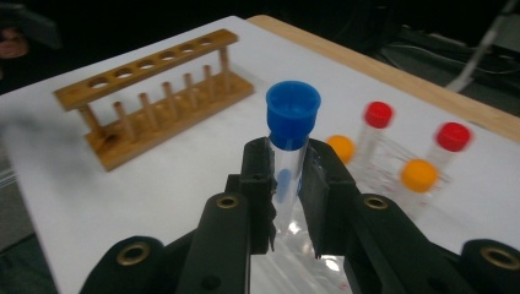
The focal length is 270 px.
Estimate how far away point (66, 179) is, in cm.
31.4
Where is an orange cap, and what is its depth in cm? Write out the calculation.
Position in the image: (420, 174)
Edges: (412, 189), (425, 162)
Size in the image = √((425 − 412)² + (189 − 162)²) = 30 px
Actual size ≈ 2.0 cm
Depth = focal length × actual size ÷ size in the image = 270 × 2.0 ÷ 30 = 18.0 cm
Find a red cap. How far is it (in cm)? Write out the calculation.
Position in the image: (378, 113)
Edges: (366, 109), (389, 120)
Size in the image = √((389 − 366)² + (120 − 109)²) = 25 px
Actual size ≈ 1.8 cm
Depth = focal length × actual size ÷ size in the image = 270 × 1.8 ÷ 25 = 19.4 cm
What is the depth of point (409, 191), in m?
0.174
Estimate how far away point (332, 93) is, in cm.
42.9
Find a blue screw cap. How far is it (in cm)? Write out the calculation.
Position in the image: (293, 99)
Edges: (293, 81), (293, 150)
Size in the image = 150 − 81 = 69 px
Actual size ≈ 2.0 cm
Depth = focal length × actual size ÷ size in the image = 270 × 2.0 ÷ 69 = 7.8 cm
